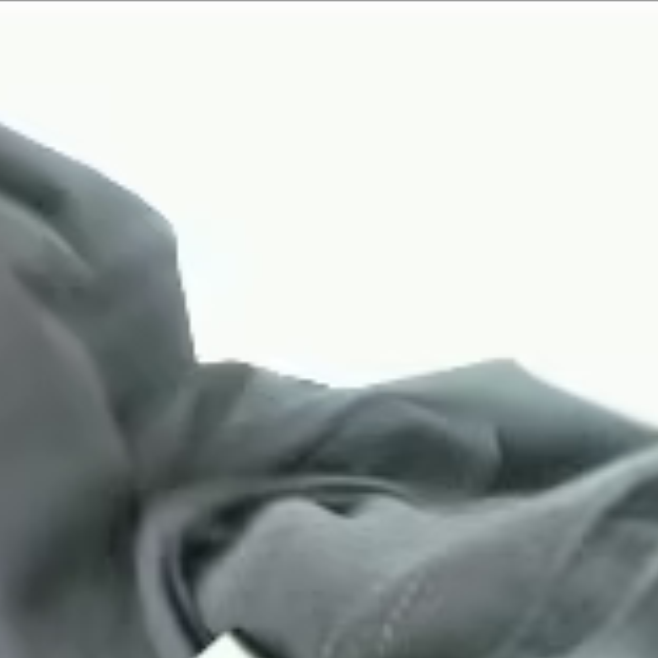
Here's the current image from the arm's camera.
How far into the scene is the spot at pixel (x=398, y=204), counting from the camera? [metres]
0.462 metres or so.
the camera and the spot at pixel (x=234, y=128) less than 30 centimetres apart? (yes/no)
No
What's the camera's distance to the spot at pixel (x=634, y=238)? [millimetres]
The spot at pixel (x=634, y=238) sits about 404 millimetres away.
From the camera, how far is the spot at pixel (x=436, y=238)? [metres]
0.450 metres, roughly.
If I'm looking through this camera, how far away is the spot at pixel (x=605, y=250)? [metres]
I'd say 0.410 metres.
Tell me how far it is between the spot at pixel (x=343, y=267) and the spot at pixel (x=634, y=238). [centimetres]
About 13.6 centimetres apart.
